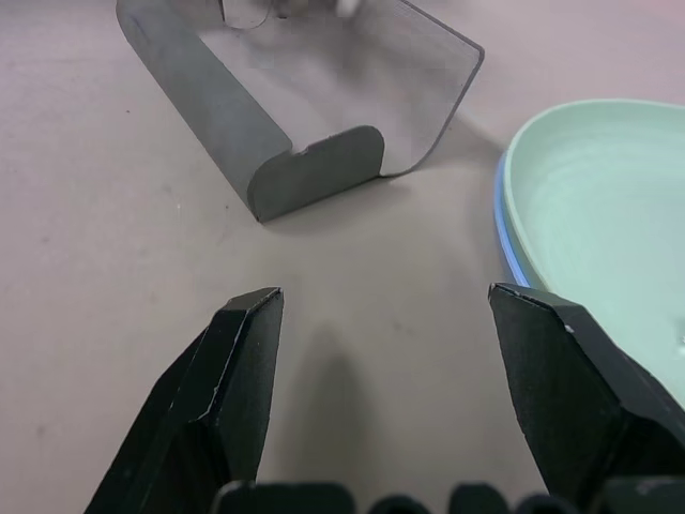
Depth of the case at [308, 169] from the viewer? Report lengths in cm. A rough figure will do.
~15 centimetres
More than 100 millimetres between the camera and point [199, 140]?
yes
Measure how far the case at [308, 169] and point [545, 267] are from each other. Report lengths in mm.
~93 millimetres
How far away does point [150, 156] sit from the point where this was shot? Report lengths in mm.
~170 millimetres
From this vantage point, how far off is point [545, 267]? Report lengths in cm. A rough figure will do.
~15 centimetres
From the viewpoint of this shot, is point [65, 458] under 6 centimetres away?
no
